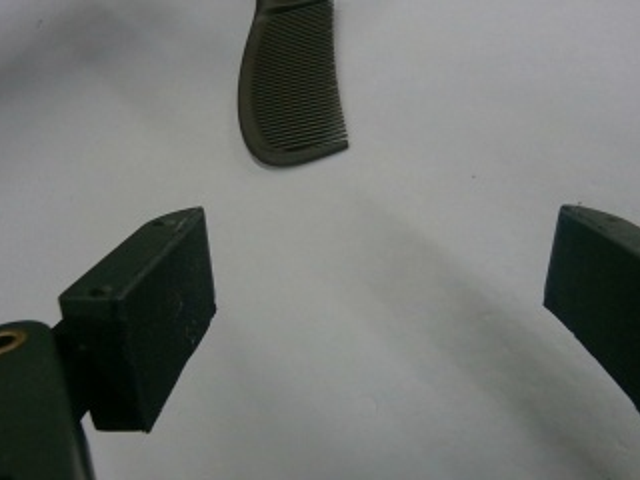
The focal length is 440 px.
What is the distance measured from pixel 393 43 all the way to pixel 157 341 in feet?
0.61

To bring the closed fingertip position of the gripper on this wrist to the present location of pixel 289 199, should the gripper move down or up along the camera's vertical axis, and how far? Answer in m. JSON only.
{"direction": "up", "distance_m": 0.024}

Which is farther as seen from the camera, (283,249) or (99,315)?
(283,249)

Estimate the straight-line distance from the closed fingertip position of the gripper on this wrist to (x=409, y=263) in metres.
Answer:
0.04

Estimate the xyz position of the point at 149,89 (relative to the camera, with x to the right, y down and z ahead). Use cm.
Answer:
(-10.1, -9.0, 26.5)

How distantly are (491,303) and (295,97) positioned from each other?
13.2cm

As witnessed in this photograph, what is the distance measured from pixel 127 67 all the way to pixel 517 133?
0.24 m

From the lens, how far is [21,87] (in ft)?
1.07

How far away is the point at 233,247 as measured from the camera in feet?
0.61

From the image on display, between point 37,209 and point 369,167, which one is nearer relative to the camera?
point 369,167

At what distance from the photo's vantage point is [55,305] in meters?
0.21

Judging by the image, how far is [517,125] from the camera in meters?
0.16

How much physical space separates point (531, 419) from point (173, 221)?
0.11 m

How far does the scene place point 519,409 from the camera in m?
0.12

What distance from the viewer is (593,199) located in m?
0.14

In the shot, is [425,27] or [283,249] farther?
[425,27]

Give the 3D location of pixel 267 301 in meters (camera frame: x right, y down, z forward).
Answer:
(-0.020, 0.023, 0.167)

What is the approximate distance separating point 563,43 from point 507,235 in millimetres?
93

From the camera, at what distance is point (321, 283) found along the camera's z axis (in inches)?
6.38

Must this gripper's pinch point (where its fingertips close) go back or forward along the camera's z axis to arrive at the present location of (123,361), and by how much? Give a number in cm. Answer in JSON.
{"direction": "back", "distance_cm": 4.0}

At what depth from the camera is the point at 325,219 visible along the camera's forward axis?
0.17m

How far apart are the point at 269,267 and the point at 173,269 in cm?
8.9

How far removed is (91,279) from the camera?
0.08m

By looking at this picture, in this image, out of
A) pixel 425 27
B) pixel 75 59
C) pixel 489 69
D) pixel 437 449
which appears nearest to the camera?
pixel 437 449

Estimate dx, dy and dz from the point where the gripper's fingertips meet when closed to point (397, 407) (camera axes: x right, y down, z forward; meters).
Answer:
(0.007, 0.045, 0.021)

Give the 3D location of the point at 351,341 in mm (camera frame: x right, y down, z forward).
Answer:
(11, 34, 147)

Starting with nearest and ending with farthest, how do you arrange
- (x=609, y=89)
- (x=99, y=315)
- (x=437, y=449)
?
(x=99, y=315) → (x=437, y=449) → (x=609, y=89)
